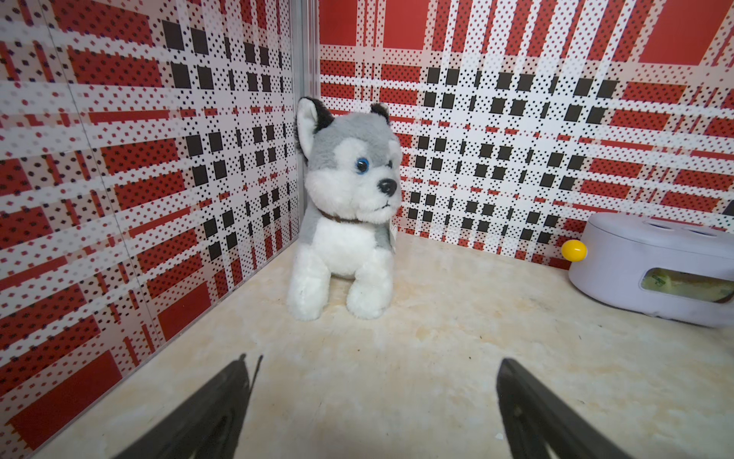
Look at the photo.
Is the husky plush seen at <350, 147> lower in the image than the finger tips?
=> No.
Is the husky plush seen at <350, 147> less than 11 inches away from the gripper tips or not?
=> Yes.
